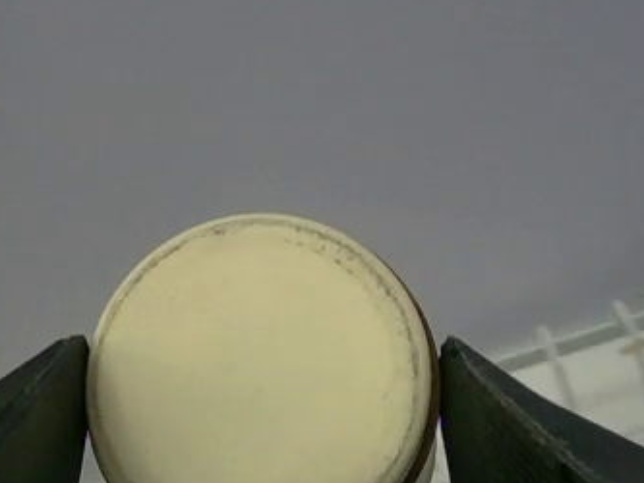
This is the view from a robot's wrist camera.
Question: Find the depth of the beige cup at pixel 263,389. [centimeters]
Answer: Approximately 13 centimeters.

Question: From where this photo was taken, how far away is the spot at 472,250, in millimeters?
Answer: 633 millimeters, roughly.

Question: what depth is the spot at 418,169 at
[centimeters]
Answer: Maybe 57 centimeters.

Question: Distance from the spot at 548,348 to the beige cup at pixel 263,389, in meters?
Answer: 0.61 meters or so.

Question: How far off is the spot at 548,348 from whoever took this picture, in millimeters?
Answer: It's about 697 millimeters away.

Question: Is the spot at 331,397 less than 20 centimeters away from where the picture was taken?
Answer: yes

